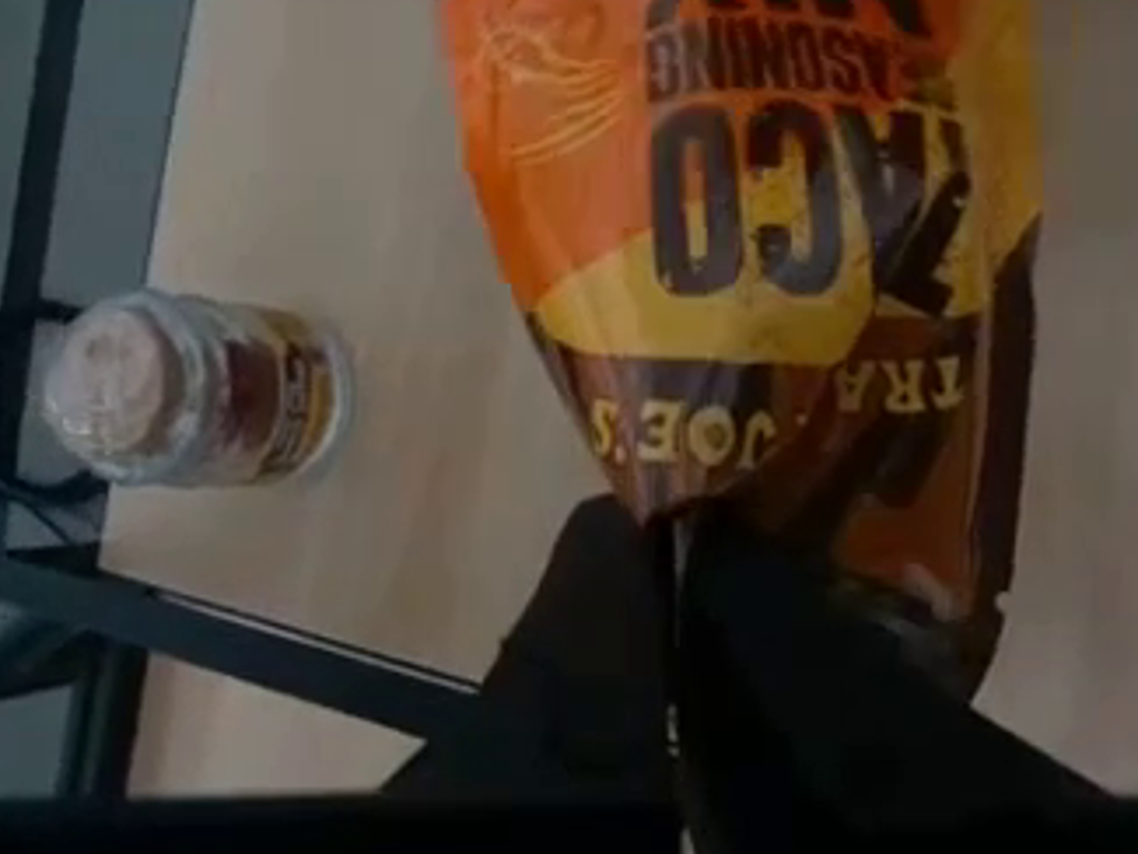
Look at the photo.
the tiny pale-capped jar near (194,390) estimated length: 6.9 cm
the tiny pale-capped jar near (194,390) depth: 21.8 cm
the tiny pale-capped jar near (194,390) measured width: 3.8 cm
